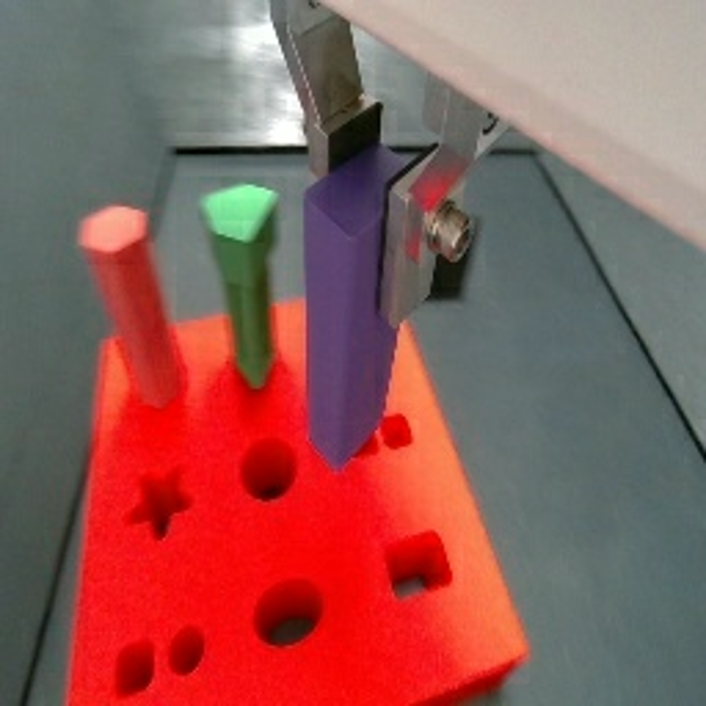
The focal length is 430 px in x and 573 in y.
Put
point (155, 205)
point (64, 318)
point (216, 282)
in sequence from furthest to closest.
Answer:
point (155, 205) > point (216, 282) > point (64, 318)

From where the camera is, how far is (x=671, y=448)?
36.2cm

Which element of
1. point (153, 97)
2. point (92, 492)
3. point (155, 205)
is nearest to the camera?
point (92, 492)

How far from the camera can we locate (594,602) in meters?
0.29

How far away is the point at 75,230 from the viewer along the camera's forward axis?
1.262 feet

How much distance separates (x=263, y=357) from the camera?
0.984ft

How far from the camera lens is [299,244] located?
47.9cm

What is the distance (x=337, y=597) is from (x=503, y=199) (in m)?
0.45

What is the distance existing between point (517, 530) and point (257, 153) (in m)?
0.46

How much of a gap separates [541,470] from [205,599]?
26.1cm

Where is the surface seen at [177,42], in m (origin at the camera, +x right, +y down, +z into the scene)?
(-0.214, -0.302, 0.549)

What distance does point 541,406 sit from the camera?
378mm

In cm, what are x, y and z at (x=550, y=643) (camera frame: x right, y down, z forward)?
(13.3, 14.0, 27.7)

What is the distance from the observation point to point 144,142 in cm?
51.5

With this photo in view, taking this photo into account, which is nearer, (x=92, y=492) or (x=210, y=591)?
(x=210, y=591)

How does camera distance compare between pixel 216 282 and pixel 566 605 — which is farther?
pixel 216 282

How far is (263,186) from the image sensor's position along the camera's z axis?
535 mm

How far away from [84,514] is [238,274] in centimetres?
18.1

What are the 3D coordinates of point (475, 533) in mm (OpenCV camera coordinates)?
(79, 81, 261)

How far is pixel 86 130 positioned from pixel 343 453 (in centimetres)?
41.9

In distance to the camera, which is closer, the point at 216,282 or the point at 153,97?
the point at 216,282

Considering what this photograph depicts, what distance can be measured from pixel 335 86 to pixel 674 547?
0.35m

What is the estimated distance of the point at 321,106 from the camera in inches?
4.96
